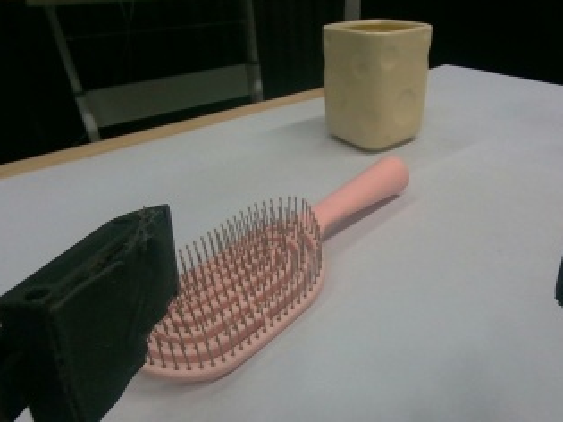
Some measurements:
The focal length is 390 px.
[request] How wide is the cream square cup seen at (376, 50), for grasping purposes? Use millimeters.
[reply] 98 mm.
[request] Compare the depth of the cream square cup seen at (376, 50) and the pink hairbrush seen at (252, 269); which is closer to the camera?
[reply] The pink hairbrush.
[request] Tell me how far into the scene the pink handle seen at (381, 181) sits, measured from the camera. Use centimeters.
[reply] 28 cm.
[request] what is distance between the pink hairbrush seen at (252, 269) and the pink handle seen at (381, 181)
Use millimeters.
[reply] 118 mm.
